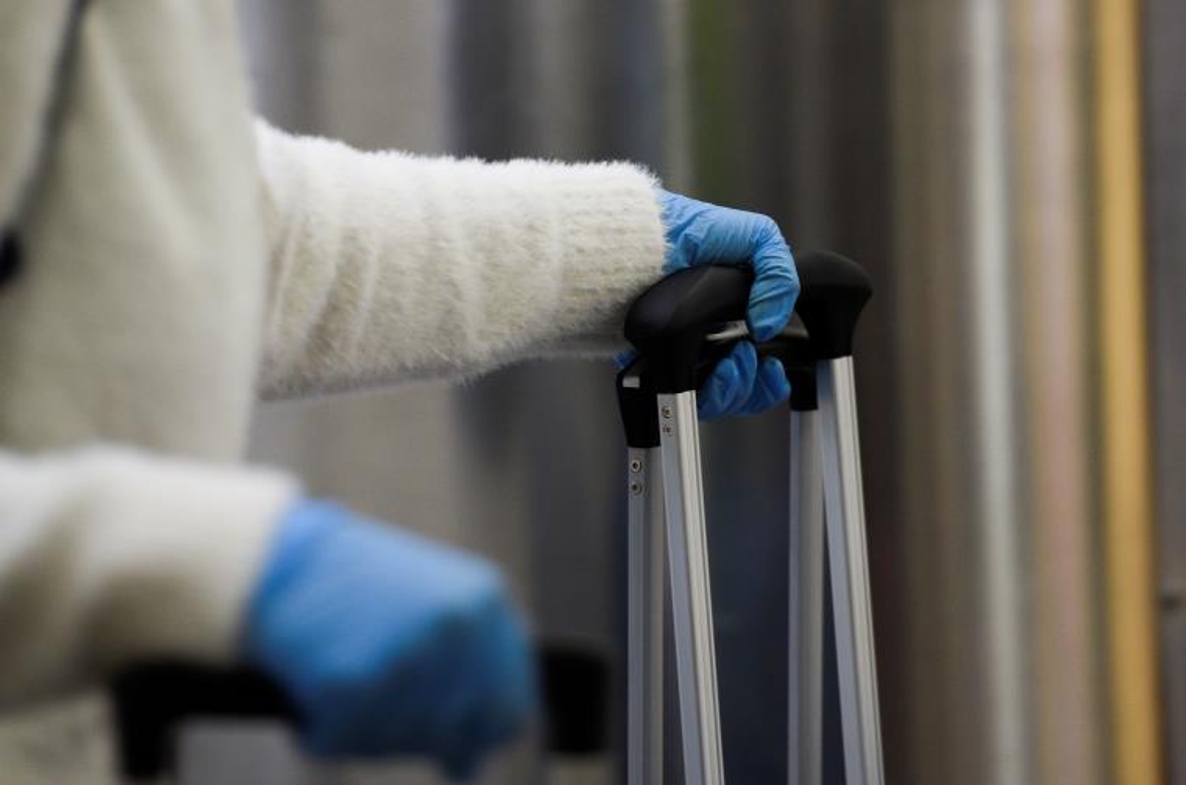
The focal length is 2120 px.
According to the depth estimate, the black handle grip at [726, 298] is 115.9 cm from the camera.
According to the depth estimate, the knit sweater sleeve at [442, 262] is 111.0 cm from the camera.
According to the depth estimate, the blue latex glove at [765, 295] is 117.7 cm from the camera.
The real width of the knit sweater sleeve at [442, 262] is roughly 11.4 cm.
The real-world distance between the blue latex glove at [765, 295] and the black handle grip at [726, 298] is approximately 2.9 cm.
